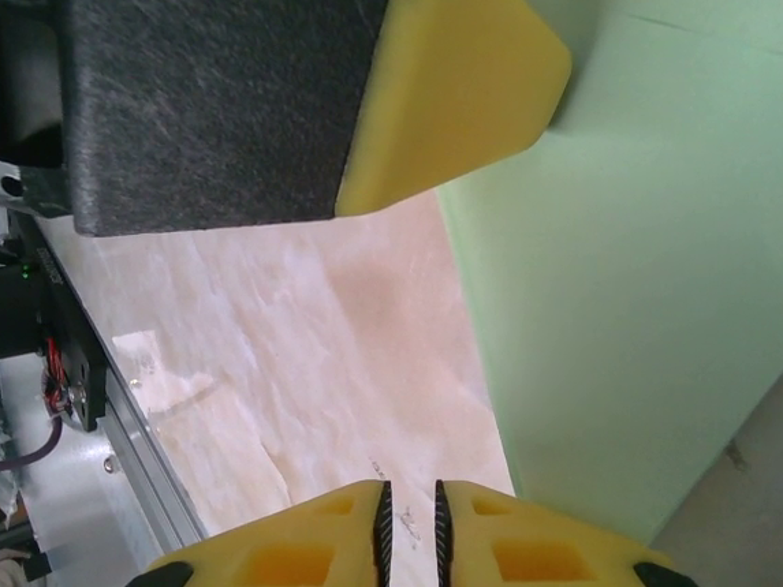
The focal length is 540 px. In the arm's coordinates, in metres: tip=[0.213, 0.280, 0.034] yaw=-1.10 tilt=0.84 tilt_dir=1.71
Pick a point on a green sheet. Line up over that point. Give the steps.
Green sheet: pixel (652, 257)
Where the gripper would land: (501, 458)
Error right in the picture ≈ 0.027 m
Error up in the picture ≈ 0.045 m
Picture right, in the arm's axes = (cos(yaw), sin(yaw)) = (cos(-1.10), sin(-1.10)) = (0.454, -0.891)
Picture up, in the arm's axes = (-sin(yaw), cos(yaw)) = (0.891, 0.454)
Move = error right × picture right + error up × picture up = 0.027 × (0.454, -0.891) + 0.045 × (0.891, 0.454) = (0.052, -0.004) m
Target = tip + move = (0.213, 0.280) + (0.052, -0.004) = (0.265, 0.276) m
Distance to move = √(0.052² + (-0.004)²) = 0.052 m
Already lined up (within 0.02 m)? 0.052 ≥ 0.02, so no
